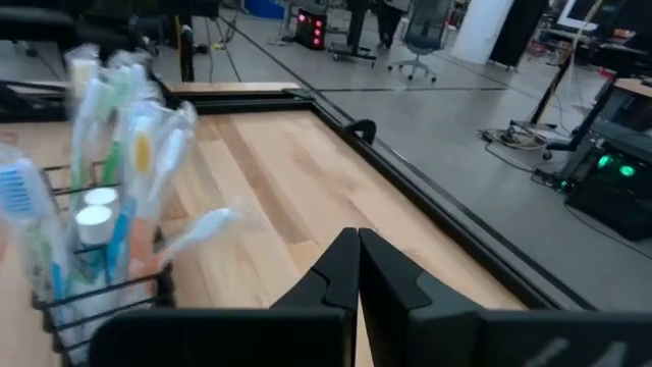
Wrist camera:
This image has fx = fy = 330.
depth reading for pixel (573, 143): 297cm
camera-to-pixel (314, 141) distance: 64cm
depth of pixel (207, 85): 77cm
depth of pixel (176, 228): 39cm
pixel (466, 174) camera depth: 263cm
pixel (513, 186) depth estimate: 262cm
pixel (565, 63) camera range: 292cm
